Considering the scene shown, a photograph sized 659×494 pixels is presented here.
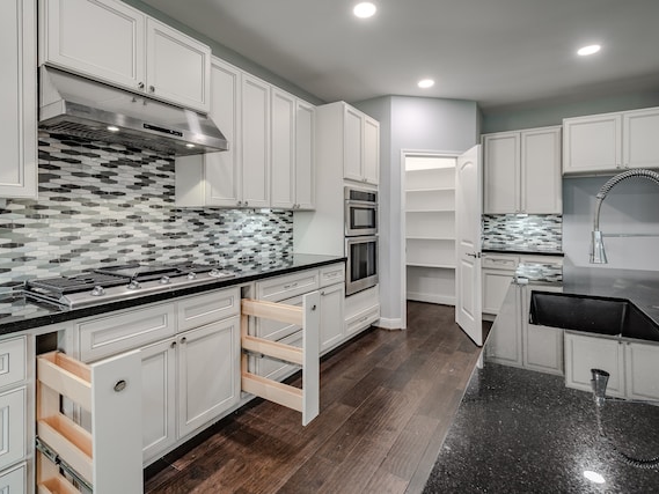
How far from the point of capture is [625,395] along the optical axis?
72 centimetres

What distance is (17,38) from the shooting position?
4.97 ft

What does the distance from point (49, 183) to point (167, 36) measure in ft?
3.43

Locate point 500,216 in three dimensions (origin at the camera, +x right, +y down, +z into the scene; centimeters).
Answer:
(228, -40, 504)

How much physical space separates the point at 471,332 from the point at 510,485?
3.72m

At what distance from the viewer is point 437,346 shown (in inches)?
147

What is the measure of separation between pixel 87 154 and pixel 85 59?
20.3 inches

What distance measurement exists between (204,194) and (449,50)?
237 centimetres

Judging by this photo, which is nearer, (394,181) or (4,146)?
(4,146)

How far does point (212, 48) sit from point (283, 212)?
1.51m

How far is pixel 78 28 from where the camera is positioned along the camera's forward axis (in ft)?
5.61

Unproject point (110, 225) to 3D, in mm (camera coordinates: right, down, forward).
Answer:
(-1297, -130, 2161)

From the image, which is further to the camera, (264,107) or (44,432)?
(264,107)

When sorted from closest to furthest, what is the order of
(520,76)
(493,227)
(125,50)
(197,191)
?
(125,50)
(197,191)
(520,76)
(493,227)

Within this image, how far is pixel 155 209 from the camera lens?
2416 millimetres

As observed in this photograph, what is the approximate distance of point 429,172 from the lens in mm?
5800

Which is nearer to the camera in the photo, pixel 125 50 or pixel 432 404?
pixel 125 50

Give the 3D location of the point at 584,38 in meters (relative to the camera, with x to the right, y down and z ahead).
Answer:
(2.01, -1.64, 3.00)

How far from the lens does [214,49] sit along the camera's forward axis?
2.95 meters

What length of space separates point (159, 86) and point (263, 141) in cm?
95

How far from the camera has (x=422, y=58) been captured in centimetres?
329

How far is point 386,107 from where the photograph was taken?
4.25 m

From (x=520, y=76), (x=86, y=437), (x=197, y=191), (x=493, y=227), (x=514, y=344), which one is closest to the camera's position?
(x=514, y=344)
